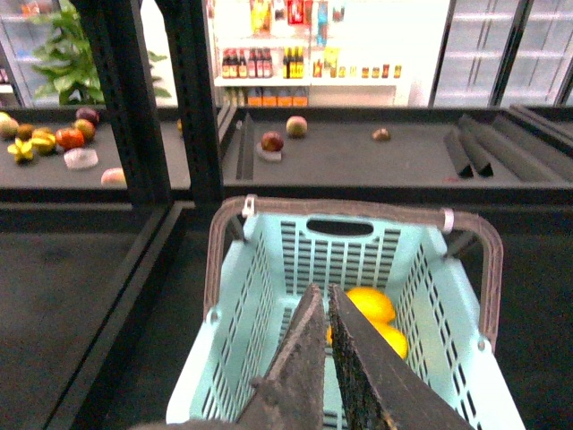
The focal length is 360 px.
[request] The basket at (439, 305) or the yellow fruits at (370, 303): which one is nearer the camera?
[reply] The basket
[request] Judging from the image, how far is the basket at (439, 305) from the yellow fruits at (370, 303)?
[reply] 149mm
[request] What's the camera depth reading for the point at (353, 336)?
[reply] 77mm
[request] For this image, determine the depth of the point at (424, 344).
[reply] 471mm
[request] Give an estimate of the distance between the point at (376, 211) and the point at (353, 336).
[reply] 289mm
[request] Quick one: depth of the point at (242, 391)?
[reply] 451mm
